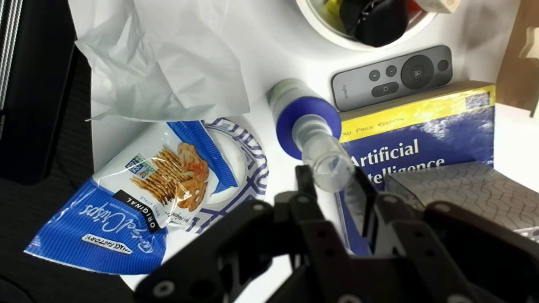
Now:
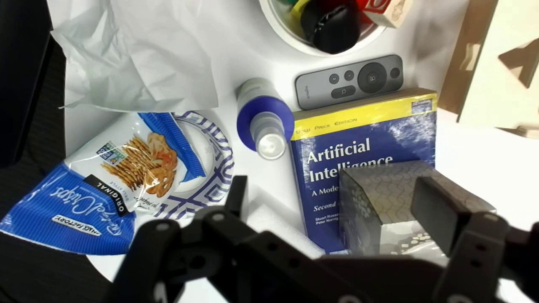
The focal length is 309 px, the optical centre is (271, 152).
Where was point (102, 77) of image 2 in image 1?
[129, 86]
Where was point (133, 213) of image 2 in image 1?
[164, 229]
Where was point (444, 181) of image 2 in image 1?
[513, 186]
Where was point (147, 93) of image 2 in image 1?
[175, 101]
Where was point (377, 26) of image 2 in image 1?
[426, 13]
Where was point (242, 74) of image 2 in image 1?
[274, 76]
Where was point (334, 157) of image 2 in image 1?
[378, 162]
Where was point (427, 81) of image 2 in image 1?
[479, 72]
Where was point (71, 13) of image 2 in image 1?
[95, 21]
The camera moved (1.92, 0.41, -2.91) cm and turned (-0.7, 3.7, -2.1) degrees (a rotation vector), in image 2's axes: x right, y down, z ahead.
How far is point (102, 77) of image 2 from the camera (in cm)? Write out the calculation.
Match in image 1: (129, 86)
Lens distortion: small
Without the rotation = (129, 86) rotated by (0.7, -3.7, 2.1) degrees = (106, 74)
Parallax in x = 106 − 102 = 4 px, too small to triangulate
Depth ≈ 35.3 cm
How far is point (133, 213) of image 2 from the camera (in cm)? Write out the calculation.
Match in image 1: (164, 229)
Lens distortion: small
Without the rotation = (164, 229) rotated by (0.7, -3.7, 2.1) degrees = (139, 222)
Parallax in y = 222 − 213 = 9 px, too small to triangulate
Depth ≈ 35.4 cm
